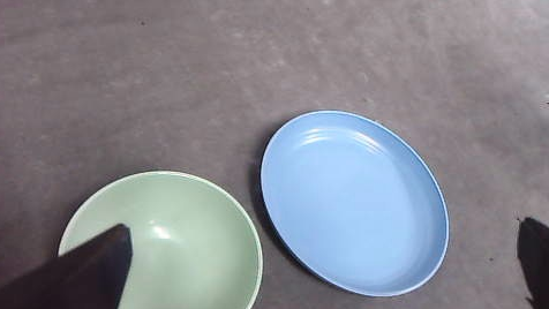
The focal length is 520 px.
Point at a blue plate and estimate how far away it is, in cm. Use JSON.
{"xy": [355, 202], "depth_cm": 52.6}
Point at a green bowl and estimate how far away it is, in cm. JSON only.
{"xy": [192, 288], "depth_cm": 40.5}
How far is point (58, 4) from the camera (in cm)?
53.9
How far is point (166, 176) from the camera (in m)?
0.405
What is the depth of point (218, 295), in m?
0.396
